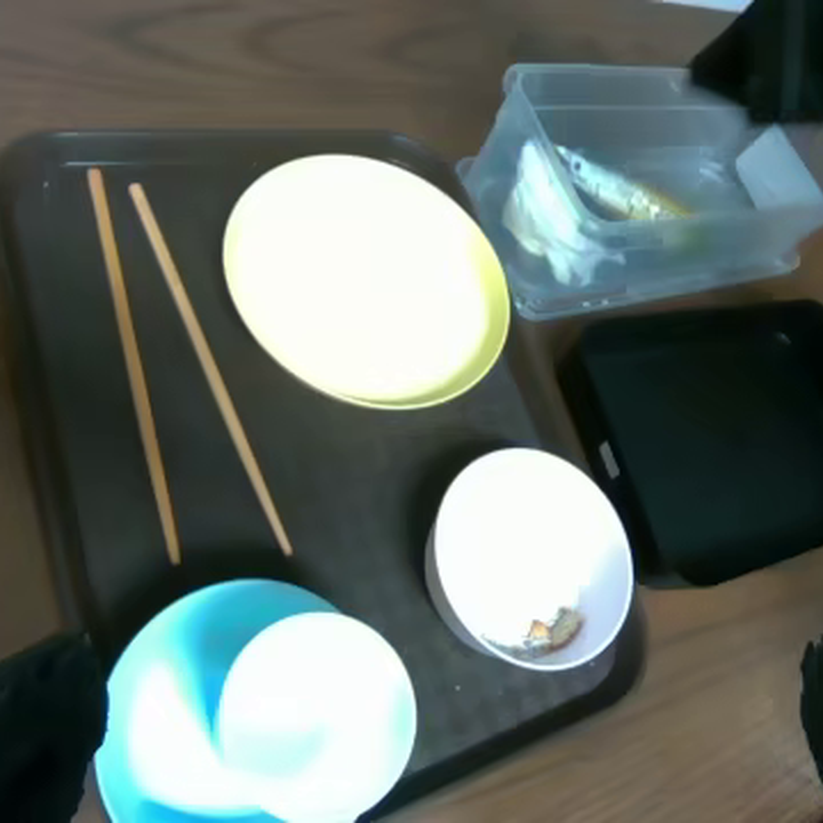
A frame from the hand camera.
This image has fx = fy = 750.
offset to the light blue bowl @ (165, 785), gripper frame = left by 0.124 m, down by 0.218 m, forward by 0.148 m
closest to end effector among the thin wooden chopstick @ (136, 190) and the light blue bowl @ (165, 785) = the light blue bowl
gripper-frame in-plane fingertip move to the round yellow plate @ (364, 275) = left by 0.055 m, down by 0.059 m
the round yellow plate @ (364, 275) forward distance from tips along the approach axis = 0.398 m
